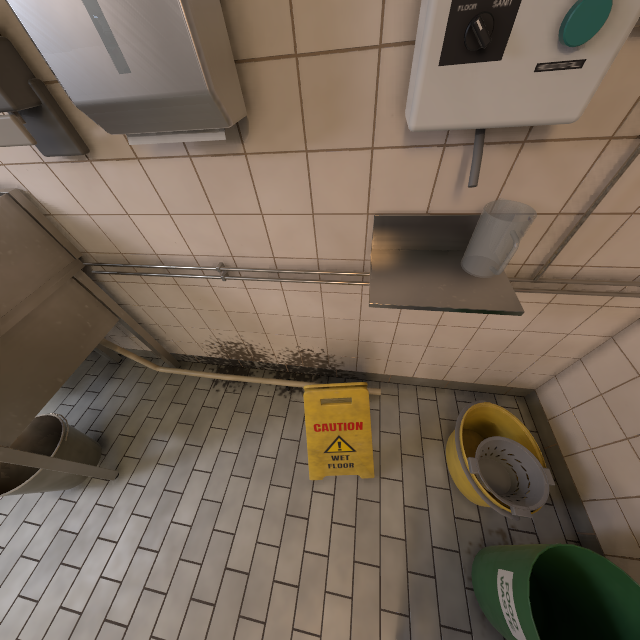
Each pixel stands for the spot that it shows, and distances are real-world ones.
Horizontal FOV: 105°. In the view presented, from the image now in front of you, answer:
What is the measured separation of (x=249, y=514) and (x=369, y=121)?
56.82 inches

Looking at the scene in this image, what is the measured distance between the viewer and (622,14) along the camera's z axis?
0.982 ft

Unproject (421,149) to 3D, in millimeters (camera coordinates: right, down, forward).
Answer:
(221, -371, 526)

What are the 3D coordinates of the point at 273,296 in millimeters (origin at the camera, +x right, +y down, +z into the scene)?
(-187, -94, 971)

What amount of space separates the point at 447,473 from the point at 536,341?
686 mm

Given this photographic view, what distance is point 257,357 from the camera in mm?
1402

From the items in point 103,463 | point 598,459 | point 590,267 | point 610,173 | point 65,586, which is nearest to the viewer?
point 610,173

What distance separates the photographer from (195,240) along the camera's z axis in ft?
2.67

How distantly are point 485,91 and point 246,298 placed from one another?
0.89 m

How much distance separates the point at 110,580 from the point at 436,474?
1.41 meters

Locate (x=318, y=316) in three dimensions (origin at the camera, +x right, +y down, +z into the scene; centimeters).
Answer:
(-0.6, -1.5, 102.5)

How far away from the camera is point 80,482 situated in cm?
118.5

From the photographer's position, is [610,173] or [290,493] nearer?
[610,173]

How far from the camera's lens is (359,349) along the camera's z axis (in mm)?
1174

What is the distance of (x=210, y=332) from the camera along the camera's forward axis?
1.26m

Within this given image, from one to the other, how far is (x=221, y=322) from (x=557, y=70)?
122.1cm

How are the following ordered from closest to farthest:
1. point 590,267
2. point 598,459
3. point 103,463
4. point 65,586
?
point 590,267, point 598,459, point 65,586, point 103,463

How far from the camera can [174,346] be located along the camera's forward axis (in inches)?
57.31

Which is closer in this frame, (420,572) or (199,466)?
(420,572)

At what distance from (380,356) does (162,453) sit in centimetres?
122.5

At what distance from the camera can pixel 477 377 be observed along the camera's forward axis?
47.49 inches

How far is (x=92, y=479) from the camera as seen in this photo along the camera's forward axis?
1.20m
